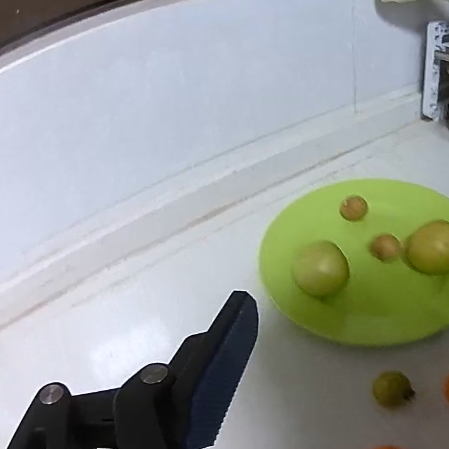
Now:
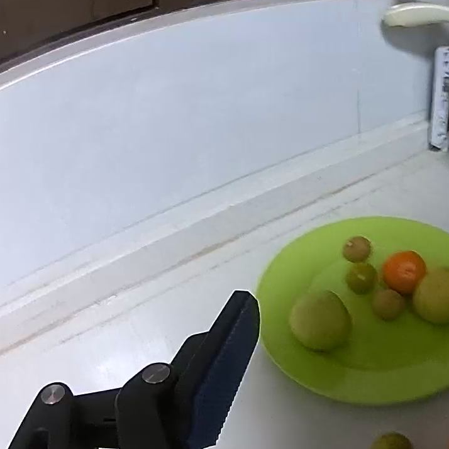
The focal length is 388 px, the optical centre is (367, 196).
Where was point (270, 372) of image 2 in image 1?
[276, 319]
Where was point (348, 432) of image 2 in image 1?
[350, 374]
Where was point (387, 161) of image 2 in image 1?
[382, 130]
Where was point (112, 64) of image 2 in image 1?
[124, 38]
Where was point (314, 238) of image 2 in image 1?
[314, 199]
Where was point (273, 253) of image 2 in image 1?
[275, 215]
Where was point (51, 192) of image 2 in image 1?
[65, 160]
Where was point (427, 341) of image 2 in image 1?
[421, 290]
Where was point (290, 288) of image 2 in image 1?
[291, 244]
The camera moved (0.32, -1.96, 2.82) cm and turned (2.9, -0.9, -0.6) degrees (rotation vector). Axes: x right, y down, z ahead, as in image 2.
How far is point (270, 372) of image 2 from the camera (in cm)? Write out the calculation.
In image 1: (276, 319)
Lens distortion: too large to triangulate
Depth ≈ 29.3 cm
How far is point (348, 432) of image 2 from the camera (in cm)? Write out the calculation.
In image 1: (350, 374)
Lens distortion: too large to triangulate
Depth ≈ 25.0 cm
